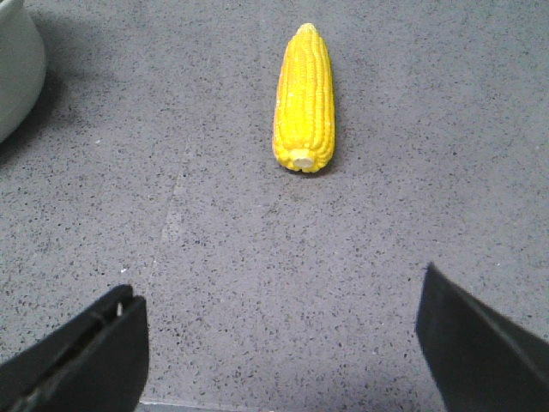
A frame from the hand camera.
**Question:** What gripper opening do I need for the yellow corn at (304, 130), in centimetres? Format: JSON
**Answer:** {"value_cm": 4.8}

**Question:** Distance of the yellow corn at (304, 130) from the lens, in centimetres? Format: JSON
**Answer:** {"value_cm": 33.0}

